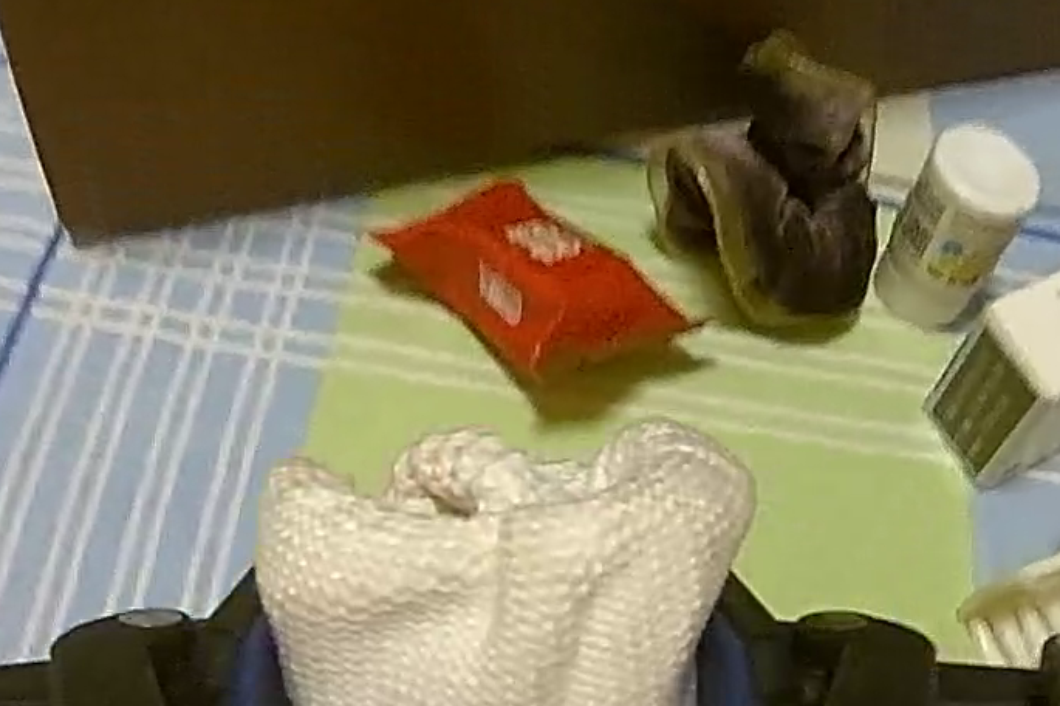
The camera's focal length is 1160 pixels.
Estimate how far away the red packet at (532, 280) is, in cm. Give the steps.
Actual size ~ 2.9 cm
Edges: (481, 337), (578, 231)
Size in pixels = sqrt((578 - 481)**2 + (337 - 231)**2) = 144 px
Distance from the camera = focal length * actual size / size in pixels = 1160 * 2.9 / 144 = 23.4 cm
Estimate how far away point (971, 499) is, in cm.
23.1
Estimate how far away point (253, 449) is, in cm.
22.3
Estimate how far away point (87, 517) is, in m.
0.210
